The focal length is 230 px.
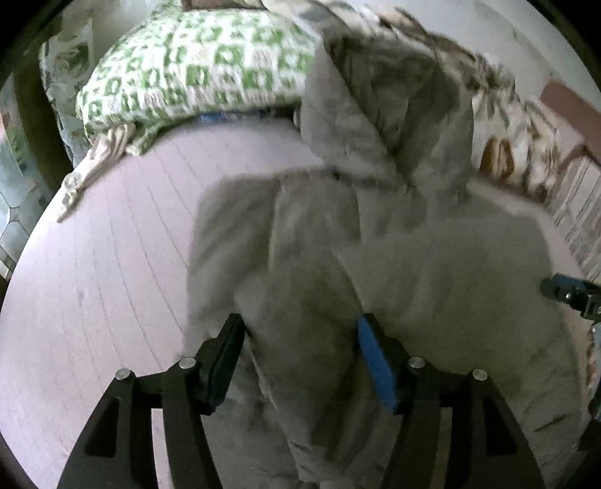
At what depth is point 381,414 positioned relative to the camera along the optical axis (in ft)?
0.314

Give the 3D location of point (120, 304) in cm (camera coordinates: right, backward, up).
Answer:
(-17.2, -16.7, -4.4)

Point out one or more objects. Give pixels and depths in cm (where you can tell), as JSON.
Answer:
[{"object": "green checked pillow", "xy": [195, 68]}, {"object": "pale pink bed", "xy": [112, 271], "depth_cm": 18.6}]

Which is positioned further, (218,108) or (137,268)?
(218,108)

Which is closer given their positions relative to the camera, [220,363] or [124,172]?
[220,363]

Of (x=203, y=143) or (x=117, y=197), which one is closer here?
(x=117, y=197)

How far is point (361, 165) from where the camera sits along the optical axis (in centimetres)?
23.9

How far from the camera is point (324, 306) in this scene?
0.401 feet

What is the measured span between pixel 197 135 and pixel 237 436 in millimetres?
421

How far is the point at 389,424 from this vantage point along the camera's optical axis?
92 mm

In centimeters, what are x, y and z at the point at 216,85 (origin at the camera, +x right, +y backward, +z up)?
(-12.1, -25.0, 25.4)

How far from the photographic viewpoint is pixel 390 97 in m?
0.265

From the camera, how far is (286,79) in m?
0.248

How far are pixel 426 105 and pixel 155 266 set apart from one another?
1.352ft

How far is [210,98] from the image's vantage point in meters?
0.272

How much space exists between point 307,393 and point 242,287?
2.74 inches

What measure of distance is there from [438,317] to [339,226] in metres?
0.094

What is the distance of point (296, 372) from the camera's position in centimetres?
10.4
